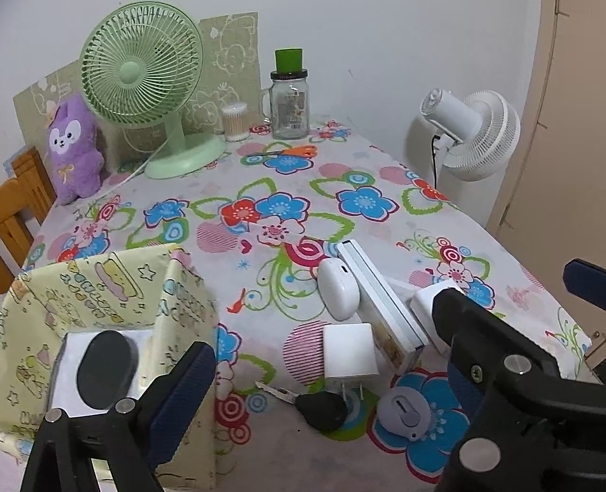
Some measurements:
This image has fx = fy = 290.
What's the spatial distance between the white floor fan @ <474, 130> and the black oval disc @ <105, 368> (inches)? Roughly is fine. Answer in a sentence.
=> Between the white floor fan @ <474, 130> and the black oval disc @ <105, 368>, the distance is 34 inches.
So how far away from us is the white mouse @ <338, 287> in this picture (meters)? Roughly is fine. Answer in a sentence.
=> Along the camera's viewing axis, the white mouse @ <338, 287> is 0.23 meters out.
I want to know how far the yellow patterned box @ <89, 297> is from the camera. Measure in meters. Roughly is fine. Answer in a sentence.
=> The camera is separated from the yellow patterned box @ <89, 297> by 0.20 meters.
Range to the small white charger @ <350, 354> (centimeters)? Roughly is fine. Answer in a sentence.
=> The small white charger @ <350, 354> sits 20 centimeters from the camera.
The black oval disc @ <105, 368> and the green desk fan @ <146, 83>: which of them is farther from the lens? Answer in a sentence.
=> Comparing the green desk fan @ <146, 83> and the black oval disc @ <105, 368>, the more distant object is the green desk fan.
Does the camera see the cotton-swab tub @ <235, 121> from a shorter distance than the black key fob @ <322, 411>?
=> No.
